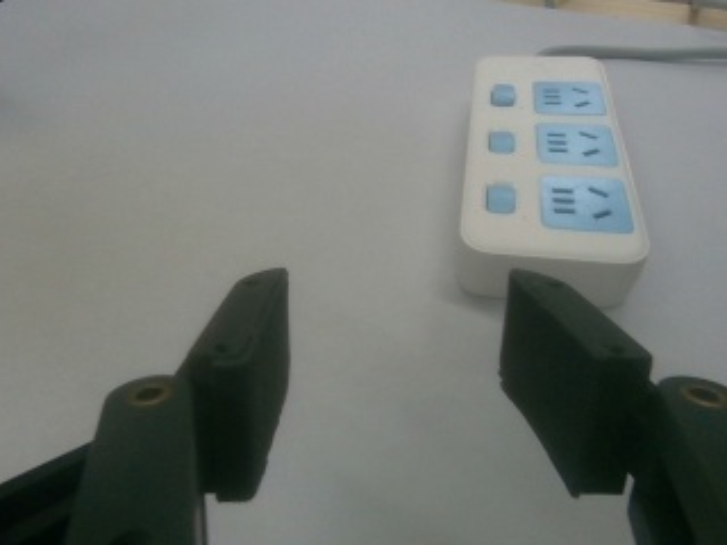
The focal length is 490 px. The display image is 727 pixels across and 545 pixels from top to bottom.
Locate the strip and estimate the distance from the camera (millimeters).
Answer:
(553, 171), 218 millimeters

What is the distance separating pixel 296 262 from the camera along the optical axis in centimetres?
23.3

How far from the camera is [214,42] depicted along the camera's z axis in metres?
0.41

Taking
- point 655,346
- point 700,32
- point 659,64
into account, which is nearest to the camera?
point 655,346

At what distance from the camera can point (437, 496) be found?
159 mm

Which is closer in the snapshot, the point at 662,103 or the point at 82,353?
the point at 82,353

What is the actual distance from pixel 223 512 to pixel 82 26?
1.580 ft

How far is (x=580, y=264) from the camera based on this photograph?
0.609 feet

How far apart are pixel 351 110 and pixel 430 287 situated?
15.7cm

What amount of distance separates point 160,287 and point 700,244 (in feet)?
0.81

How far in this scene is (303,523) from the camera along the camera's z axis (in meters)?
0.16

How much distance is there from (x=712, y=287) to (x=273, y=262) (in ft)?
0.62

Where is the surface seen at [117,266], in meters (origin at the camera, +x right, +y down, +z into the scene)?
(-0.121, -0.003, 0.239)

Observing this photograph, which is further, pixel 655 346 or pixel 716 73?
pixel 716 73

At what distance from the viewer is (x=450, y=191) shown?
0.26m

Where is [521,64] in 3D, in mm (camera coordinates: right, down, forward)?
(93, -122, 291)

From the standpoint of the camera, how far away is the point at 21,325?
21.7cm

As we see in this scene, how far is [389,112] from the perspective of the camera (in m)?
0.32
